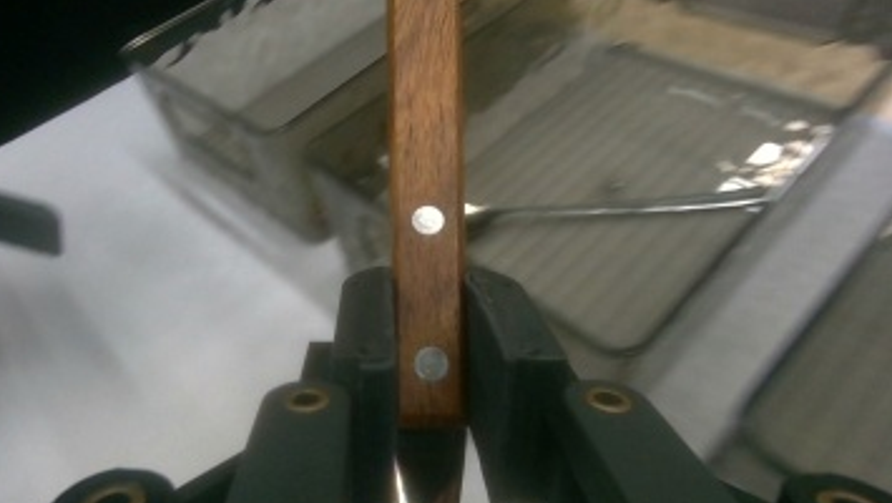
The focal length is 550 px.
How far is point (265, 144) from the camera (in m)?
0.250
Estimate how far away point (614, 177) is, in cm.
29.4
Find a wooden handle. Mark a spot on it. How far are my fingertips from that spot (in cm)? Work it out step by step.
Where the fingertips would meet: pixel (421, 306), depth ≈ 11.2 cm
Wooden handle: pixel (413, 6), depth ≈ 9.6 cm
Forward = object depth - fingertip depth = 9.6 - 11.2 = -1.6 cm
Right of the fingertips ≈ -0.3 cm
Down from the fingertips ≈ -5.4 cm
Straight-line distance = √(forward² + right² + down²) = √((-1.6)² + (-0.3)² + (-5.4)²) = 5.6 cm
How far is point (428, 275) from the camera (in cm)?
8.5
